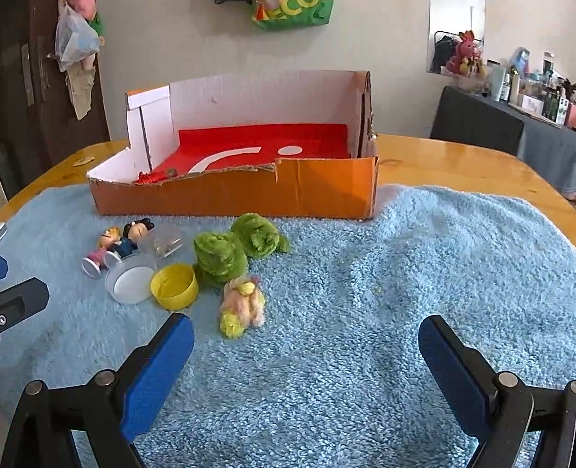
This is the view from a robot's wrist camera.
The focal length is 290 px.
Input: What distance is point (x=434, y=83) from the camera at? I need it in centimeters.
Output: ~101.1 centimeters
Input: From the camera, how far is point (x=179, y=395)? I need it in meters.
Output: ~0.110 meters
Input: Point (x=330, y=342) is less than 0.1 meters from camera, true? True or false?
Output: False
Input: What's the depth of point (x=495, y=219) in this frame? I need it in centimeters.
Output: ~21.1 centimeters
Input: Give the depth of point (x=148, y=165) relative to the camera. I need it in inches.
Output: ~13.0 inches
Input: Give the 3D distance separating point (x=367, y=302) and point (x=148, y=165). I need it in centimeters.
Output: ~31.0 centimeters
